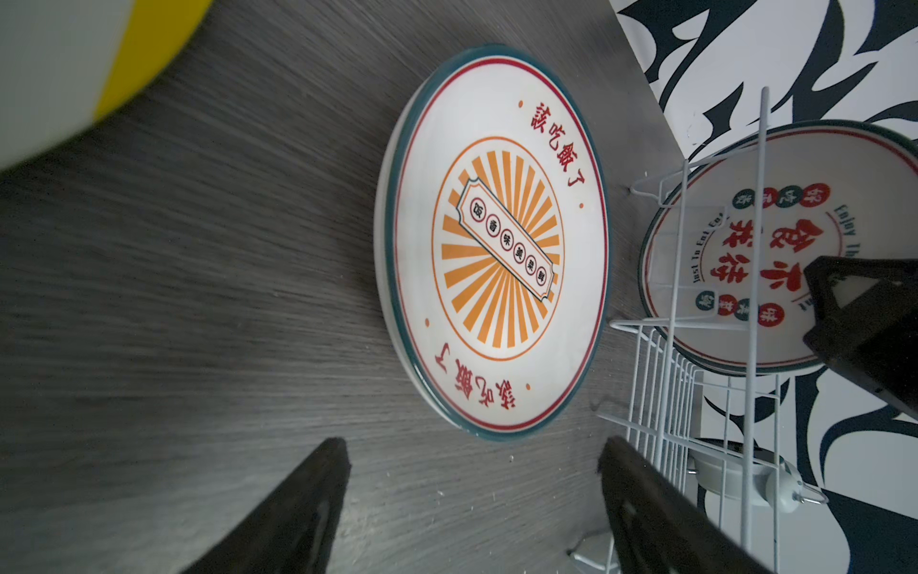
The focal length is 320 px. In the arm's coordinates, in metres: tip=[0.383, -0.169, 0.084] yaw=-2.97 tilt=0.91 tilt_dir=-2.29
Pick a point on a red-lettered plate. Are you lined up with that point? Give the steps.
Red-lettered plate: pixel (720, 249)
Going straight down, the gripper lands at: (360, 403)
Gap right in the picture ≈ 0.314 m
Gap up in the picture ≈ 0.083 m
Picture right, in the arm's axes = (cos(yaw), sin(yaw)) = (cos(-2.97), sin(-2.97)) = (-0.985, -0.171)
Picture up, in the arm's axes = (-sin(yaw), cos(yaw)) = (0.171, -0.985)
Move = gap right × picture right + gap up × picture up = 0.314 × (-0.985, -0.171) + 0.083 × (0.171, -0.985) = (-0.295, -0.135) m
New position = tip + move = (0.383, -0.169) + (-0.295, -0.135) = (0.088, -0.304) m
Length of the move = √((-0.295)² + (-0.135)²) = 0.324 m
Lined up (within 0.02 m)? 0.324 ≥ 0.02, so no
